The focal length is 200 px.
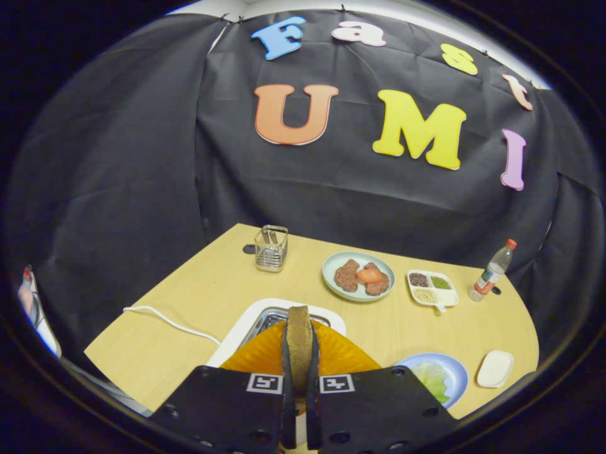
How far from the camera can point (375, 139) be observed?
25.17 inches

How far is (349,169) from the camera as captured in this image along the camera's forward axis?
0.700m

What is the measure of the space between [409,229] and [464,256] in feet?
1.169

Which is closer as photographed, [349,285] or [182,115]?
[349,285]

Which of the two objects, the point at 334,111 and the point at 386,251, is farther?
the point at 386,251

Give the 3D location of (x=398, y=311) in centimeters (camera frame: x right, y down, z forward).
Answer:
(23.0, 23.4, 41.5)

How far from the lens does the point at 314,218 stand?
0.796 meters

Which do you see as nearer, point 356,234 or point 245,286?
point 245,286

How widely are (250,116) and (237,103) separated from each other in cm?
9.9

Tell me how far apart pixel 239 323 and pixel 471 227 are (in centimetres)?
93.5

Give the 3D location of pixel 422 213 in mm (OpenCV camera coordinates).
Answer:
(464, -64, 694)

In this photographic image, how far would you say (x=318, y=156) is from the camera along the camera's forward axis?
0.703m

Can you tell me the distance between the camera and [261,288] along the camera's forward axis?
0.467 metres

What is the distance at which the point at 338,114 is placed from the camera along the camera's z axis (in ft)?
2.061

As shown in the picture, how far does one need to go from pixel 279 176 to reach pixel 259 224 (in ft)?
0.812

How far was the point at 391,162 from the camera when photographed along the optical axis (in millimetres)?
659

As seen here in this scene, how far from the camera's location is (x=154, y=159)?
0.537m
